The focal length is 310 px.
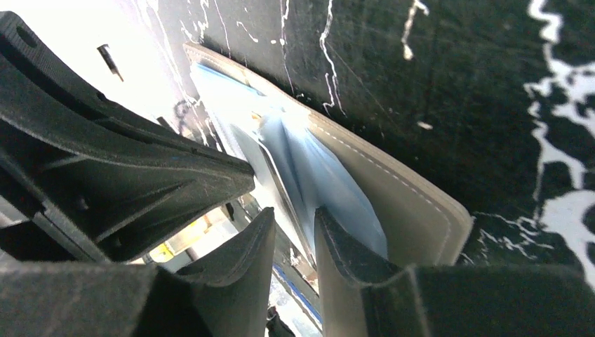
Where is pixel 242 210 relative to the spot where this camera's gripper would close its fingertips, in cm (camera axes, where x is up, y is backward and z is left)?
(-2.9, -22.7, 6.7)

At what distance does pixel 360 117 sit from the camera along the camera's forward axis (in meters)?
0.090

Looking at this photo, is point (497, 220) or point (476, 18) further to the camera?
point (497, 220)

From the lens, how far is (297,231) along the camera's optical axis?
163 mm

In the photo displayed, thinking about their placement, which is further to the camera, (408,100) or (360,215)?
(360,215)

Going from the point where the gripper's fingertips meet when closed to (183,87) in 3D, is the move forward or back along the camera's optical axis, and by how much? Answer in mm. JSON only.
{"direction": "forward", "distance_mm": 93}

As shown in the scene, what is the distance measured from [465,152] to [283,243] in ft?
0.765

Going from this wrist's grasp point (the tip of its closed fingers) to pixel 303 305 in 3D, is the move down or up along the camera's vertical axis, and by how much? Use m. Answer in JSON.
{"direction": "down", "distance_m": 0.148}

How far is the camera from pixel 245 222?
0.404 meters

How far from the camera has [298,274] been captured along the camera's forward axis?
317 mm

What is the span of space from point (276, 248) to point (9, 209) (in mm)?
252

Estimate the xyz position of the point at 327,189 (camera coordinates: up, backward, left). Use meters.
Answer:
(-0.007, -0.121, -0.012)

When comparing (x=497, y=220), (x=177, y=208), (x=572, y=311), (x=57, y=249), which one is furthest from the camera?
(x=177, y=208)

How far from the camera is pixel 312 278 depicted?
269mm

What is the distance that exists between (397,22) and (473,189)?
0.138 ft

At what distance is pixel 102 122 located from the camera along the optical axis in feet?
0.403

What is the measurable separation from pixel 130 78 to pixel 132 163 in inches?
18.45

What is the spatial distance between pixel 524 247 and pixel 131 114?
0.495 ft

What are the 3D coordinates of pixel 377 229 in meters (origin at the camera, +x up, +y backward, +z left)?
(-0.020, -0.104, -0.027)

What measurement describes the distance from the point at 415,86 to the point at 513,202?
33 mm

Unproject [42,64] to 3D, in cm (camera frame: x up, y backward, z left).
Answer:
(3.9, -11.0, 9.4)

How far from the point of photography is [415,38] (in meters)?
0.062

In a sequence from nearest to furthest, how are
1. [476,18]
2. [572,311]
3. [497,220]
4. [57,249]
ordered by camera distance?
[572,311] < [476,18] < [497,220] < [57,249]

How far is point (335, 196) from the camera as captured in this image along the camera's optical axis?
119 millimetres

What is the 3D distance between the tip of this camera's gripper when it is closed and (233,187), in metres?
0.038

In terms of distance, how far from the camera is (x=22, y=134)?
0.325 feet

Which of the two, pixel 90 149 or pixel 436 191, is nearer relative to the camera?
pixel 436 191
